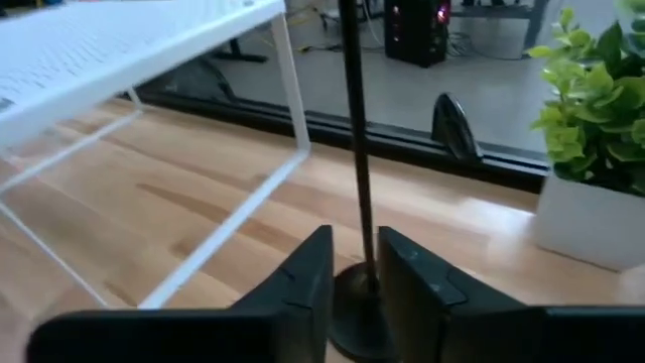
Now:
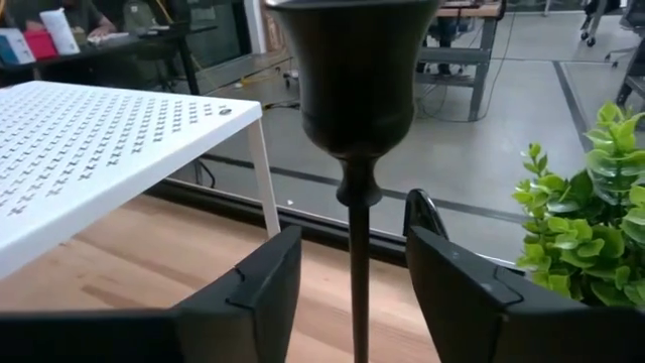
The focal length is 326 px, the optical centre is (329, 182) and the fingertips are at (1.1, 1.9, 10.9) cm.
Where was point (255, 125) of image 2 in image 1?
[279, 21]
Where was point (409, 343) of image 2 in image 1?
[426, 227]
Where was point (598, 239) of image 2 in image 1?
[617, 88]
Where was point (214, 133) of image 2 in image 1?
[236, 21]
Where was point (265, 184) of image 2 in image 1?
[291, 86]
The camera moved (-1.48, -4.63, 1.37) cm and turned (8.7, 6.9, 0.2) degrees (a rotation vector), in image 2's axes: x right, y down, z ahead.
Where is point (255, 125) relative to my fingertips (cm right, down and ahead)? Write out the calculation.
Match in image 1: (279, 21)
Lens distortion: small
Without the rotation = (279, 21) rotated by (-8.7, -6.9, -0.2) degrees = (242, 76)
Disparity in y = 76 - 125 = -49 px
Pixels from centre = 76 - 182 = -106 px
Depth = (focal length × move down - pixels from centre × move ahead) / disparity = (326 × (-4.63) - (-106) × 1.37) / (-49) = (-1509.38 - (-145.22)) / (-49) = -1364.16 / (-49) = 27.8 cm
Right of the camera = (x - centre x) × depth / focal length = (255 - 329) × 27.8 / 326 = -6.3 cm
Down from the camera = (y - centre y) × depth / focal length = (125 - 182) × 27.8 / 326 = -4.9 cm
From the fingertips = (right, down, depth) - fingertips = (-6.3, -4.9, 27.8) - (1.1, 1.9, 10.9) = (-7.4, -6.8, 16.9) cm
If I closed now, would that point be between the fingertips? no
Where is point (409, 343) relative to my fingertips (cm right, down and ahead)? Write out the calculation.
Match in image 1: (426, 227)
Lens distortion: small
Without the rotation = (426, 227) rotated by (-8.7, -6.9, -0.2) degrees = (387, 277)
Disparity in y = 277 - 343 = -66 px
Pixels from centre = 277 - 182 = 95 px
Depth = (focal length × move down - pixels from centre × move ahead) / disparity = (326 × (-4.63) - 95 × 1.37) / (-66) = (-1509.38 - 130.15) / (-66) = -1639.53 / (-66) = 24.8 cm
Right of the camera = (x - centre x) × depth / focal length = (409 - 329) × 24.8 / 326 = 6.1 cm
Down from the camera = (y - centre y) × depth / focal length = (343 - 182) × 24.8 / 326 = 12.2 cm
From the fingertips = (right, down, depth) - fingertips = (6.1, 12.2, 24.8) - (1.1, 1.9, 10.9) = (5.0, 10.3, 13.9) cm
If I closed now, would that point be between the fingertips? no
